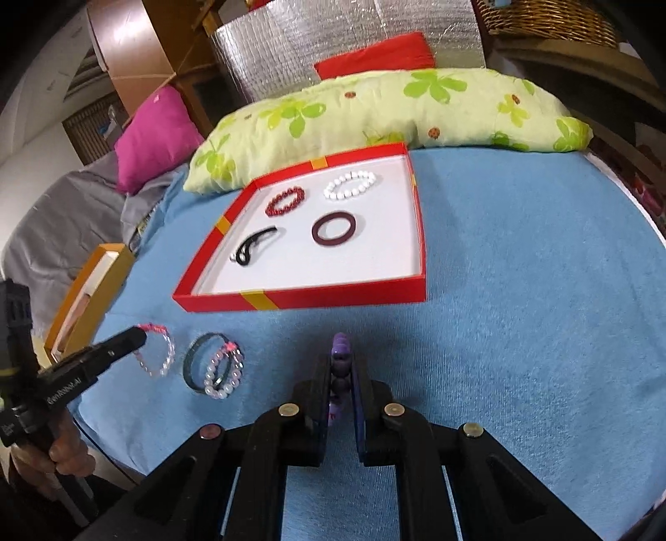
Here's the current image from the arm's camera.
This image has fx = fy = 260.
Is the gap between the camera and pixel (388,151) smaller than 20 inches?

yes

Pixel (388,151) to pixel (275,249), how far, in inches? A rough figure will do. Leave out the unit.

9

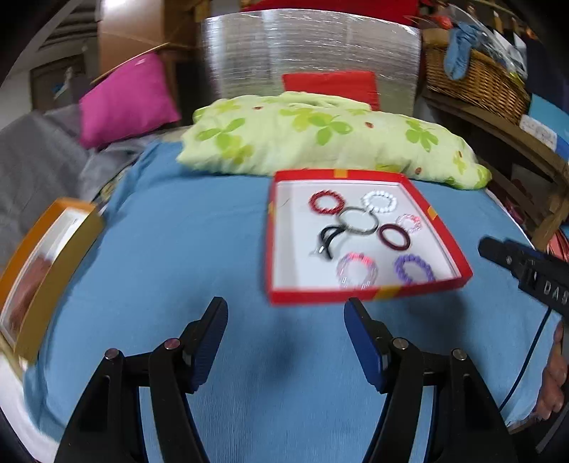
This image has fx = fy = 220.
Is the gap between the camera and pixel (144,267) smaller than 8 inches?

no

Pixel (338,265) to pixel (147,261), how far, in inches? A rough figure will do. Leave out the unit.

11

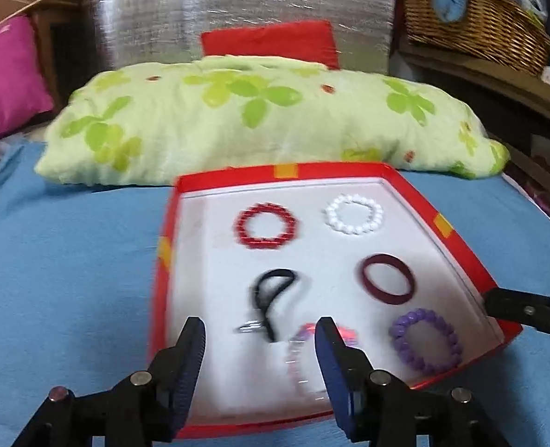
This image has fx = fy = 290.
Is the gap between the camera and pixel (476,296) smaller than 4 inches?

no

Pixel (157,27) to pixel (476,296), how far, in inches? A rough figure will do. Leave out the unit.

40

